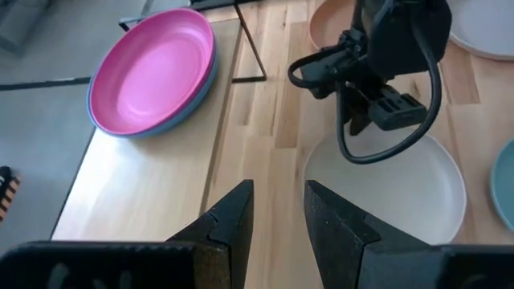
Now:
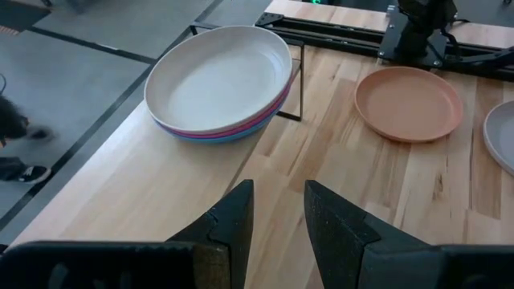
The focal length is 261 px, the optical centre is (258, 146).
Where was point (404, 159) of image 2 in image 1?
hidden
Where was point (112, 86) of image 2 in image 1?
[82, 117]
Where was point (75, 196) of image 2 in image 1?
[70, 229]
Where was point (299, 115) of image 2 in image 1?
[263, 74]
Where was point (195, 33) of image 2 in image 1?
[127, 29]
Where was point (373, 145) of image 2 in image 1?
hidden
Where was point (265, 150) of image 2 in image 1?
[242, 120]
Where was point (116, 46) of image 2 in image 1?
[71, 76]
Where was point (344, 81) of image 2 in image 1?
[295, 25]
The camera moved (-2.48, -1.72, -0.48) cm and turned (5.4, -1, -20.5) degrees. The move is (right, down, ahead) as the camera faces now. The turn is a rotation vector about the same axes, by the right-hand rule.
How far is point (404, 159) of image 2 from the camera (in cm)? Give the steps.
Match in image 1: hidden, so can't triangulate
Depth by eye ≈ 44.9 cm
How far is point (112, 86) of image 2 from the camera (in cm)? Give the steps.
Match in image 1: (82, 117)
Lens distortion: small
With the camera's turn undone = (82, 117) rotated by (-5.4, 1, 20.5) degrees = (108, 84)
Disparity in x = 108 − 112 = -4 px, too small to triangulate
Depth by eye ≈ 198.7 cm
